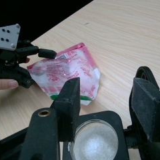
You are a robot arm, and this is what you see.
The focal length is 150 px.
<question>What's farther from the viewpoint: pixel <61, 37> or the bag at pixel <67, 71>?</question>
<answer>That's pixel <61, 37>.</answer>
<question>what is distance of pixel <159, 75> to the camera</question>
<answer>28.2 centimetres.</answer>
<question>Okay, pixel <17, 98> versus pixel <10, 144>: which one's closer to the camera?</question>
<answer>Pixel <10, 144> is in front.</answer>
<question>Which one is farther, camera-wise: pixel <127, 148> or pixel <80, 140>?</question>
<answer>Pixel <80, 140> sits farther back.</answer>
